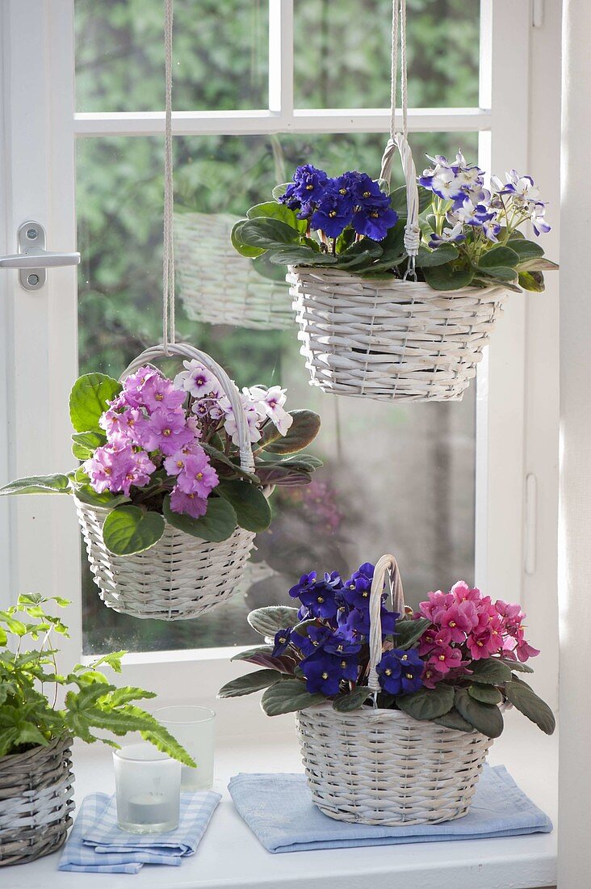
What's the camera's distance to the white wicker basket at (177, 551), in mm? About 1490 mm
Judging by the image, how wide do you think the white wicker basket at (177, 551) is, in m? About 0.161 m
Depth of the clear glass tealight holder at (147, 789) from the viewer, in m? About 1.604 m
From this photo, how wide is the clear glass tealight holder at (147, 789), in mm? About 64 mm
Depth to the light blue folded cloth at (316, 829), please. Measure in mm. About 1610 mm
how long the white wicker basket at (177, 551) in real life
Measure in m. About 0.245 m
